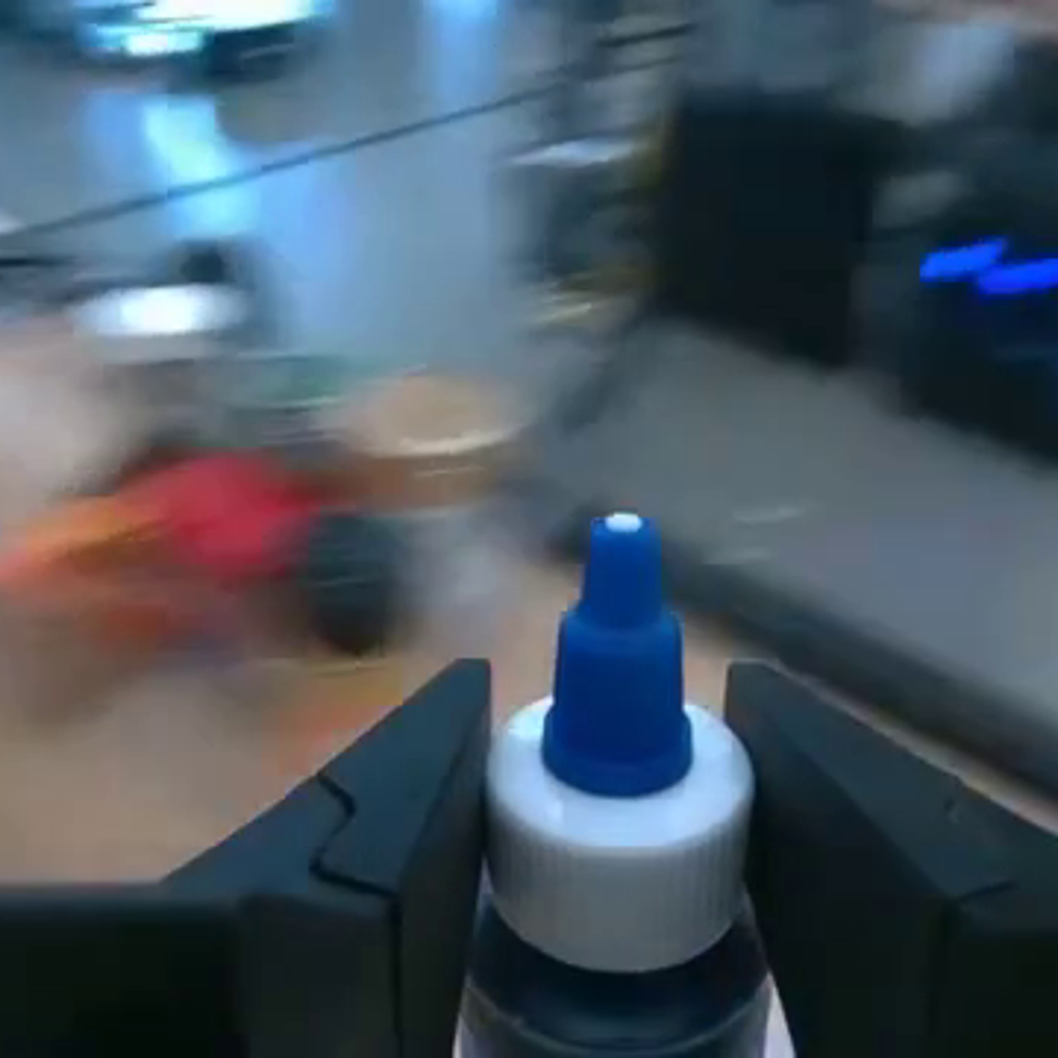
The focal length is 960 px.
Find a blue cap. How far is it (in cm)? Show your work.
Location: (621, 662)
Opposite edges: (618, 515), (618, 797)
Apparent size = 797 - 515 = 282 px
True size ≈ 2.6 cm
Distance = focal length × true size / apparent size = 960 × 2.6 / 282 = 8.9 cm
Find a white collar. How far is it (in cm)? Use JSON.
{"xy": [615, 839], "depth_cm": 8.5}
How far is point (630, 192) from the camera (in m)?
2.644
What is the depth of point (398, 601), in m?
0.266
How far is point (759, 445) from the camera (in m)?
2.115
